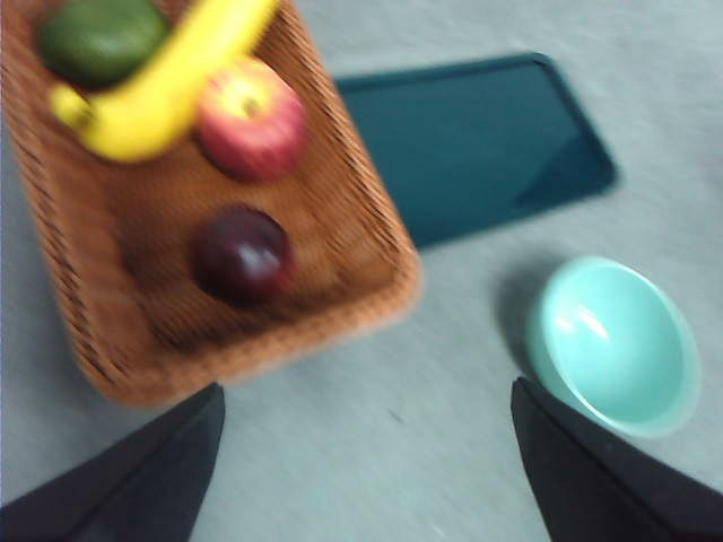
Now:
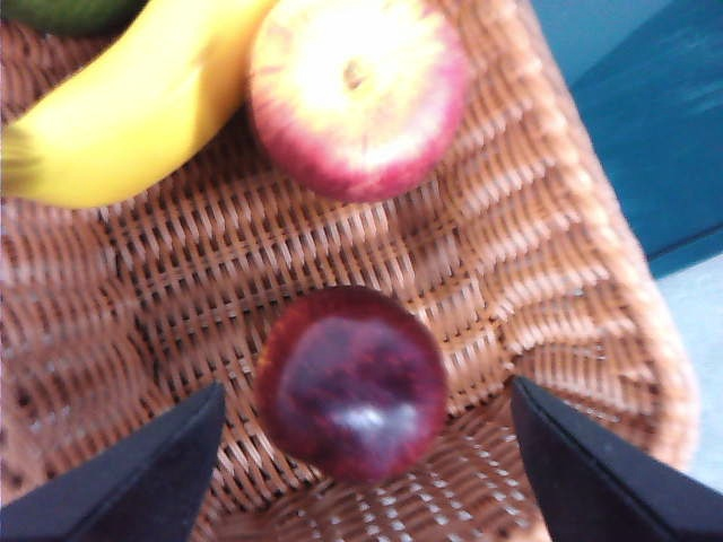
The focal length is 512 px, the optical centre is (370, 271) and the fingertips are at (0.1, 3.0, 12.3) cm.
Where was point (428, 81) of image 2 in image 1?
[284, 110]
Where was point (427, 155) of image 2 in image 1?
[286, 145]
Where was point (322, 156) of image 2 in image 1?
[234, 141]
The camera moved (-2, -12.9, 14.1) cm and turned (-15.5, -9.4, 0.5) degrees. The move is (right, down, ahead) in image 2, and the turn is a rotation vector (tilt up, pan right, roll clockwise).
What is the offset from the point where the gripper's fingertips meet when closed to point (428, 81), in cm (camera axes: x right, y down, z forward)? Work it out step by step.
Match in image 1: (284, 110)
Lens distortion: small
Without the rotation = (284, 110) rotated by (15.5, 9.4, -0.5) degrees = (361, -57)
Parallax in y = -57 - 81 = -138 px
Pixels from centre = -57 - 271 = -328 px
Depth = (focal length × move down - pixels from centre × move ahead) / parallax = (512 × (-12.9) - (-328) × 14.1) / (-138) = (-6604.8 - (-4624.8)) / (-138) = -1980 / (-138) = 14.3 cm
Right of the camera = (x - centre x) × depth / focal length = (428 - 370) × 14.3 / 512 = 1.6 cm
Down from the camera = (y - centre y) × depth / focal length = (81 - 271) × 14.3 / 512 = -5.3 cm
Offset = (right, down, depth) - fingertips = (1.6, -5.3, 14.3) - (0.1, 3.0, 12.3) = (1.5, -8.3, 2.0) cm
Between the fingers? no
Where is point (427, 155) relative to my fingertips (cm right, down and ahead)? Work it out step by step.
Match in image 1: (286, 145)
Lens distortion: small
Without the rotation = (286, 145) rotated by (15.5, 9.4, -0.5) degrees = (365, -13)
Parallax in y = -13 - 155 = -168 px
Pixels from centre = -13 - 271 = -284 px
Depth = (focal length × move down - pixels from centre × move ahead) / parallax = (512 × (-12.9) - (-284) × 14.1) / (-168) = (-6604.8 - (-4004.4)) / (-168) = -2600.4 / (-168) = 15.5 cm
Right of the camera = (x - centre x) × depth / focal length = (427 - 370) × 15.5 / 512 = 1.7 cm
Down from the camera = (y - centre y) × depth / focal length = (155 - 271) × 15.5 / 512 = -3.5 cm
Offset = (right, down, depth) - fingertips = (1.7, -3.5, 15.5) - (0.1, 3.0, 12.3) = (1.6, -6.5, 3.2) cm
Between the fingers? no
